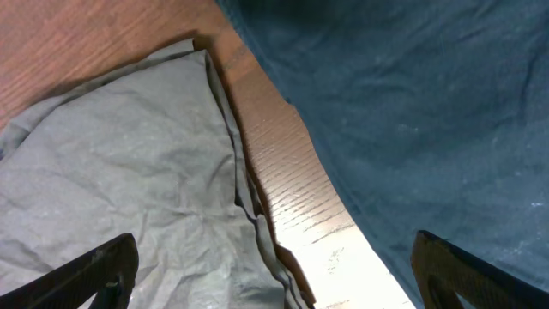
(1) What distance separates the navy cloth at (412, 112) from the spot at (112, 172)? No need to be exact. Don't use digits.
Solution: twenty-eight centimetres
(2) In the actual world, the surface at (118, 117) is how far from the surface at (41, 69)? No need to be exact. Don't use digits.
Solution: eight centimetres
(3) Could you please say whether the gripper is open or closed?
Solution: It is open.
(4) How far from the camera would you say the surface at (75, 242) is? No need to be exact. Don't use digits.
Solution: twenty-nine centimetres
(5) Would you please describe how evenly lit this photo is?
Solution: The lighting is uneven, with the bottom centre brighter than the top left.
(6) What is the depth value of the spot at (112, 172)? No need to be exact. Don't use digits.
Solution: twenty-seven centimetres
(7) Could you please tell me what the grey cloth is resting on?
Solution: The grey cloth is resting on a brown wooden surface.
